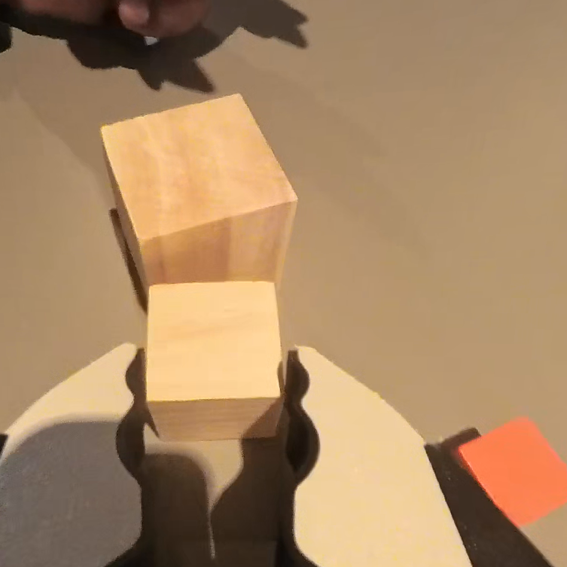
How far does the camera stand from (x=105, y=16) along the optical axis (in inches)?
10.79

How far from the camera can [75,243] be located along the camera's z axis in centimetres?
19.8

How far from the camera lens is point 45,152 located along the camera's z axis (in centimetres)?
22.6

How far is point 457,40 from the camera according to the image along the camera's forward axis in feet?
1.001

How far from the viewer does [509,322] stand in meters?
0.202

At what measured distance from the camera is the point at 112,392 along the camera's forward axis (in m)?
0.096

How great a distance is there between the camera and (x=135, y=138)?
0.530ft

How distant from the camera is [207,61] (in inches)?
10.83

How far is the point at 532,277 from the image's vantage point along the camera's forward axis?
0.217m
